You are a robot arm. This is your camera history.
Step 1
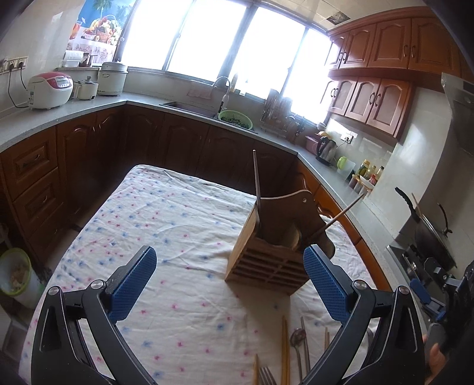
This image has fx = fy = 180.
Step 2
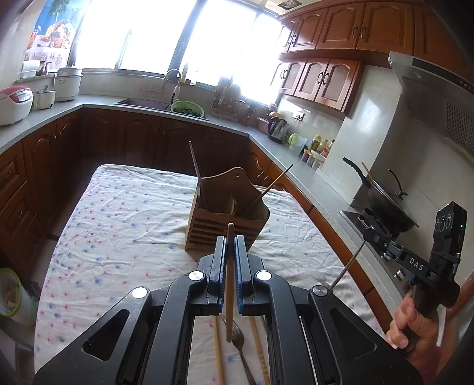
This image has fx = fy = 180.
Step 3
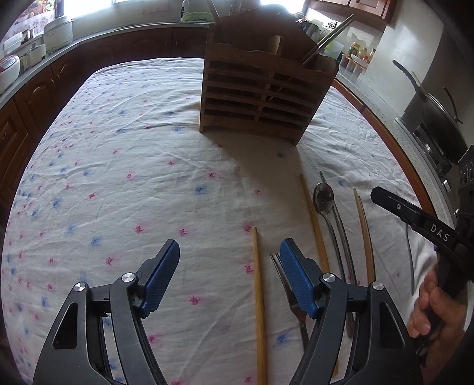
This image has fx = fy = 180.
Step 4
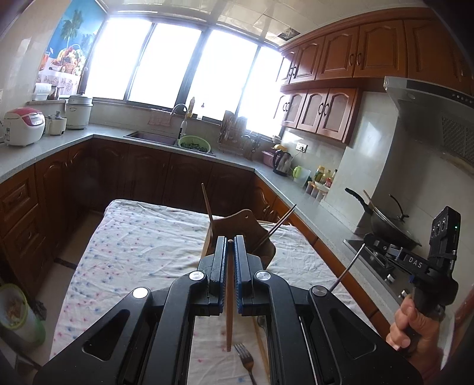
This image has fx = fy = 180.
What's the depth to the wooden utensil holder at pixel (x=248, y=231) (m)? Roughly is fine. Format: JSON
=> {"value_m": 0.41}
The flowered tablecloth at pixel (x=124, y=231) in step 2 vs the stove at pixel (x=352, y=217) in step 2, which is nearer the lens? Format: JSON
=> {"value": "flowered tablecloth"}
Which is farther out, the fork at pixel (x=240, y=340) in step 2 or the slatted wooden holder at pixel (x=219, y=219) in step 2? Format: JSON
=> {"value": "slatted wooden holder"}
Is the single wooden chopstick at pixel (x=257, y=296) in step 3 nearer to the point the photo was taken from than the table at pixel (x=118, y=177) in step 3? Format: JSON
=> {"value": true}
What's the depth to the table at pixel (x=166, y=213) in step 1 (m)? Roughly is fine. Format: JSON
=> {"value_m": 0.39}
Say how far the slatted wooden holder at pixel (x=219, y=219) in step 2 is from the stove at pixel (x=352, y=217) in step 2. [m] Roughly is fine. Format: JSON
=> {"value_m": 0.67}
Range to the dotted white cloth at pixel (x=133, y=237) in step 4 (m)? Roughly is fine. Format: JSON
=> {"value_m": 0.45}
